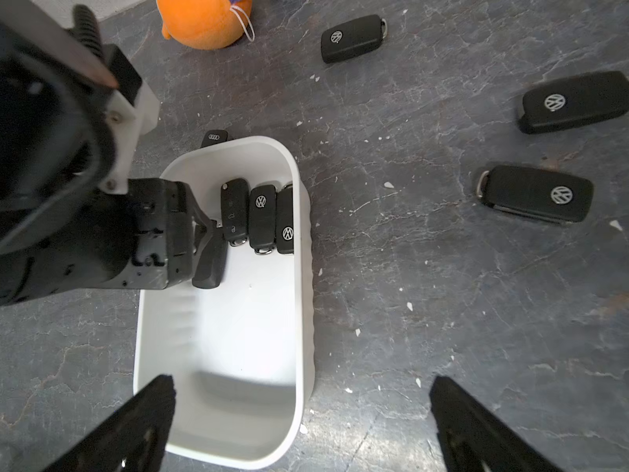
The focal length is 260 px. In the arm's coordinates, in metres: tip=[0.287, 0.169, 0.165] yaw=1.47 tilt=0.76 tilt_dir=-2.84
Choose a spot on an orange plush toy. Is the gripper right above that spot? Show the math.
Orange plush toy: at (203, 23)
Spot straight below the gripper: (368, 336)
Error right in the picture ≈ -0.158 m
Error up in the picture ≈ 0.307 m
Picture right, in the arm's axes = (cos(yaw), sin(yaw)) = (cos(1.47), sin(1.47)) = (0.101, 0.995)
Picture up, in the arm's axes = (-sin(yaw), cos(yaw)) = (-0.995, 0.101)
Move = error right · picture right + error up · picture up = -0.158 · (0.101, 0.995) + 0.307 · (-0.995, 0.101) = (-0.321, -0.126) m
New position = tip + move = (0.287, 0.169) + (-0.321, -0.126) = (-0.034, 0.043) m
Length of the move = √((-0.321)² + (-0.126)²) = 0.345 m
Lined up (within 0.02 m)? 0.345 ≥ 0.02, so no
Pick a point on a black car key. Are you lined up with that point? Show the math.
Black car key: at (573, 102)
Spot straight below the gripper: (368, 336)
Error right in the picture ≈ 0.163 m
Error up in the picture ≈ 0.167 m
Picture right, in the arm's axes = (cos(yaw), sin(yaw)) = (cos(1.47), sin(1.47)) = (0.101, 0.995)
Picture up, in the arm's axes = (-sin(yaw), cos(yaw)) = (-0.995, 0.101)
Move = error right · picture right + error up · picture up = 0.163 · (0.101, 0.995) + 0.167 · (-0.995, 0.101) = (-0.150, 0.179) m
New position = tip + move = (0.287, 0.169) + (-0.150, 0.179) = (0.137, 0.348) m
Length of the move = √((-0.150)² + 0.179²) = 0.234 m
Lined up (within 0.02 m)? 0.234 ≥ 0.02, so no
